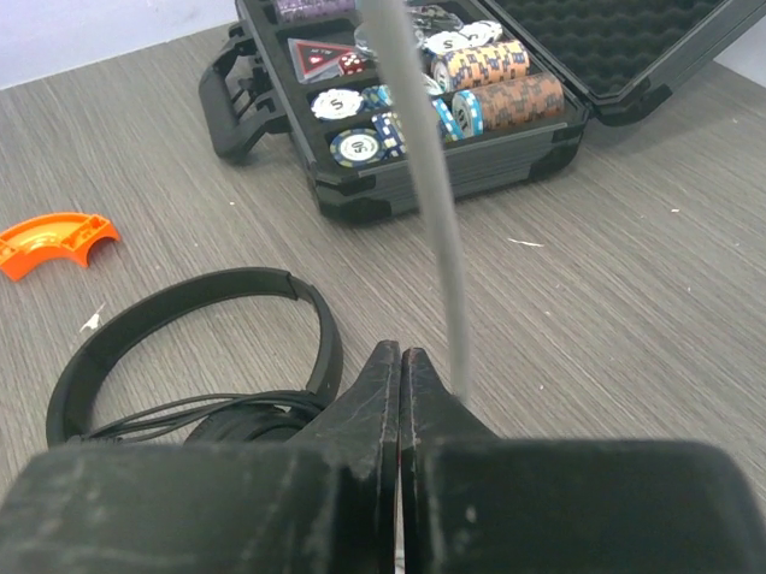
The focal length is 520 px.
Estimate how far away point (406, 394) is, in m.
0.106
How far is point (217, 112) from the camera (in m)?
0.432
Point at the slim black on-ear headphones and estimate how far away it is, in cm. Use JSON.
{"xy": [265, 415], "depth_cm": 23.4}
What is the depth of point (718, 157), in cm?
43.1
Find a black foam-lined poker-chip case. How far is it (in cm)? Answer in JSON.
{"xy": [624, 48], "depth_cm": 39.9}
